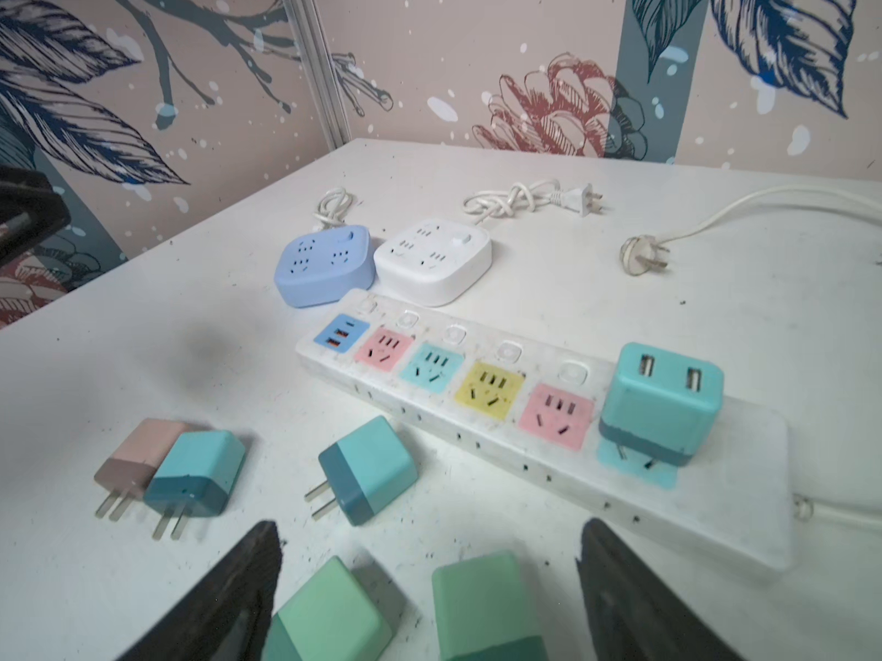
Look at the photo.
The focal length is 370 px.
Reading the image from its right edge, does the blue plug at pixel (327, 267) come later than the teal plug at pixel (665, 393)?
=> Yes.
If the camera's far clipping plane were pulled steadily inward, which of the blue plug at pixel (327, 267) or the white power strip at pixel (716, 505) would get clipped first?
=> The blue plug.
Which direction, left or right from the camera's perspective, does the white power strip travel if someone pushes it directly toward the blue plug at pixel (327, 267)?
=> Left.
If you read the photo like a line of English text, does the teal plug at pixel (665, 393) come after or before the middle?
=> After.
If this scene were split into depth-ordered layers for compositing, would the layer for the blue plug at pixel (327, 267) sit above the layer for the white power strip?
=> No.
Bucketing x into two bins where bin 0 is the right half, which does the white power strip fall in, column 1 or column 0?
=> Column 0.
